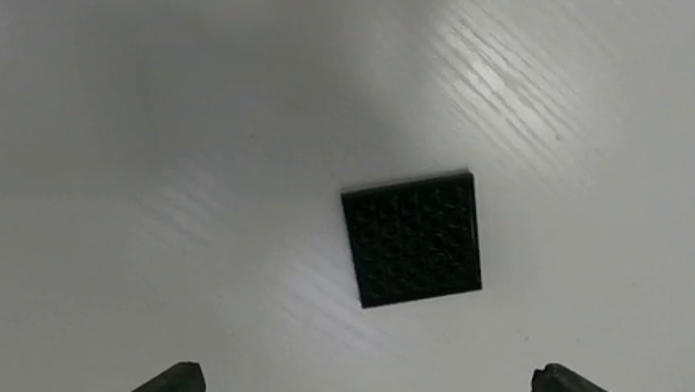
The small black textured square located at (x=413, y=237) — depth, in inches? 9.2 in
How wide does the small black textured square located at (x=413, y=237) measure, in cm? 4.7 cm
